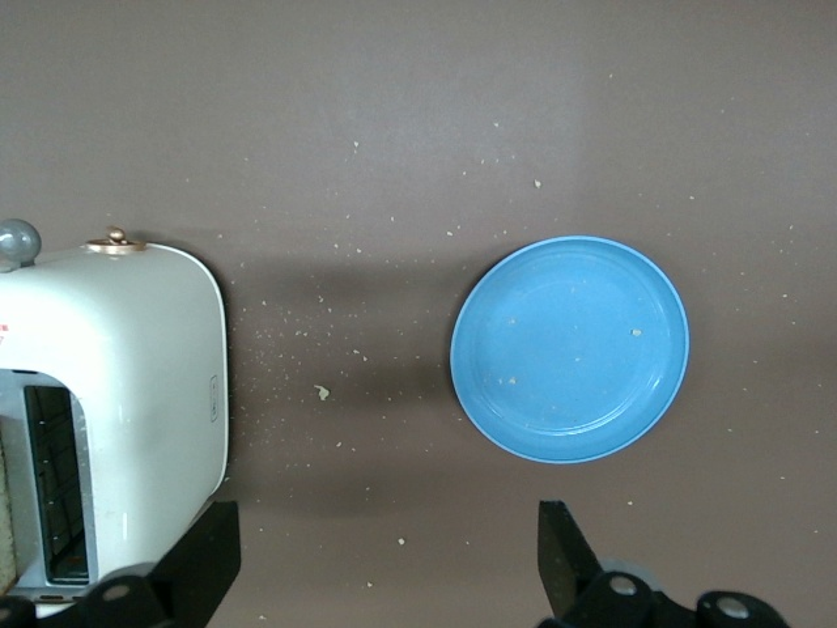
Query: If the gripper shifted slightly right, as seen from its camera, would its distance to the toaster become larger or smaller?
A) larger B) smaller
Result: A)
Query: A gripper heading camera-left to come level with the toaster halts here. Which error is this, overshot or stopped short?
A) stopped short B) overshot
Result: A)
